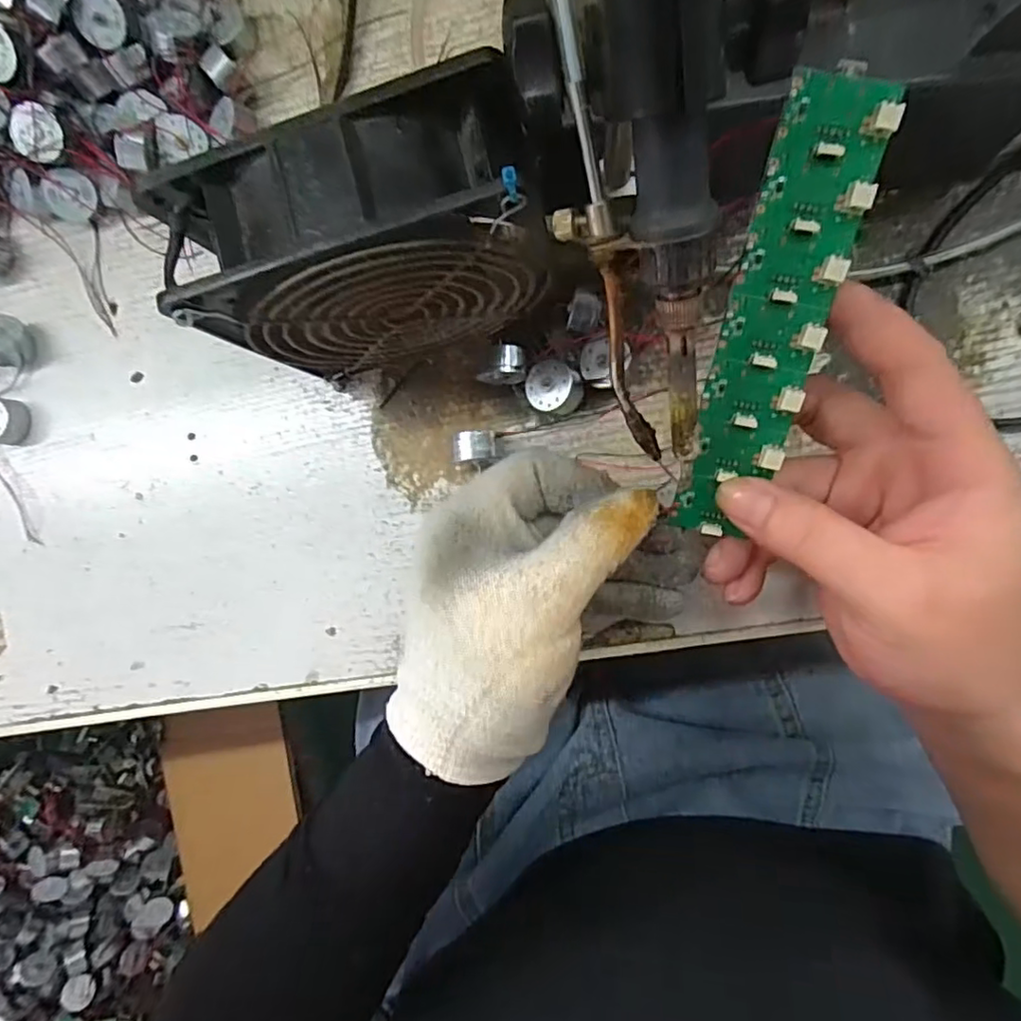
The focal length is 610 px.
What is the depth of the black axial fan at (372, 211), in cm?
23.4
